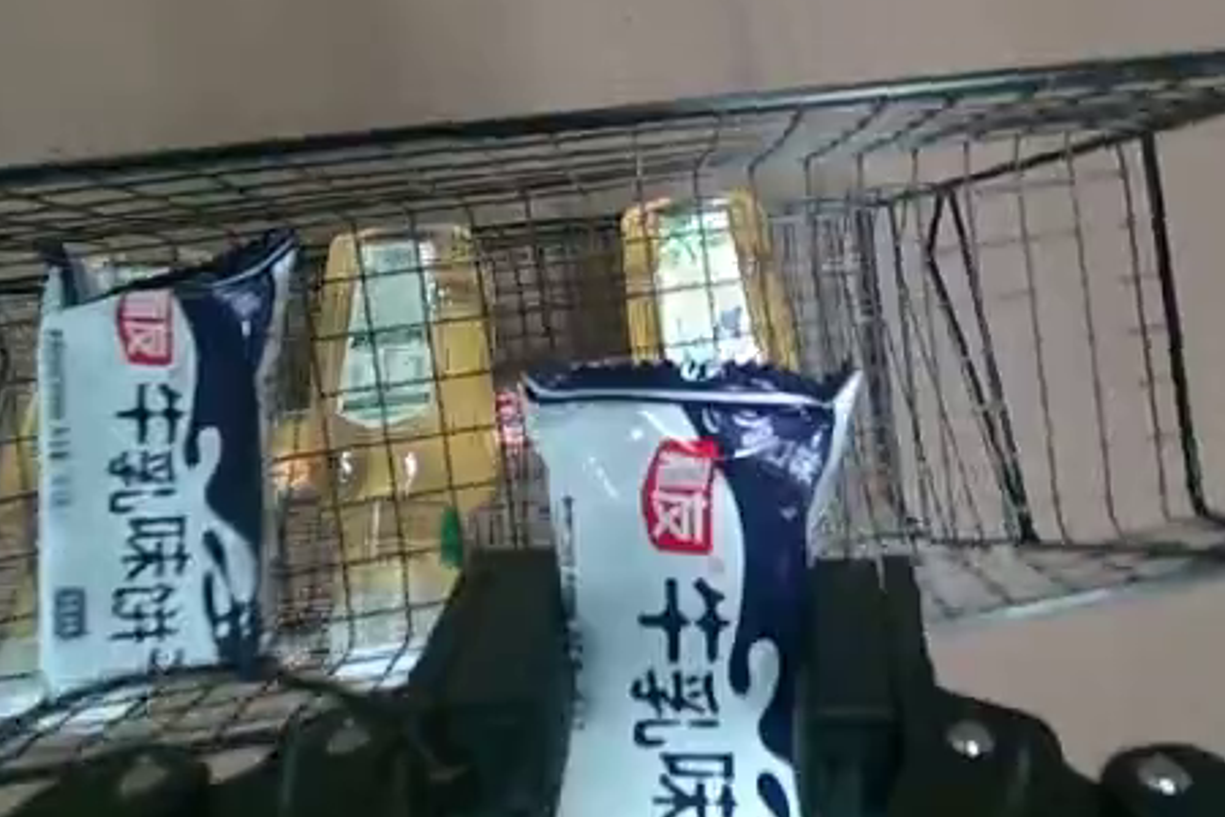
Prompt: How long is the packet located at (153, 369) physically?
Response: 3 inches.

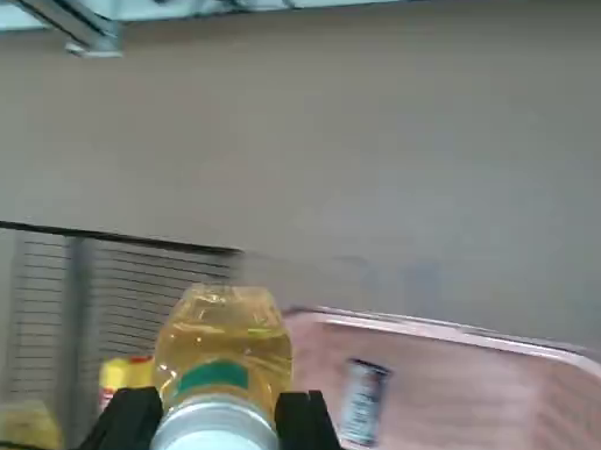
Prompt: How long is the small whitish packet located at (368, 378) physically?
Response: 4 inches.

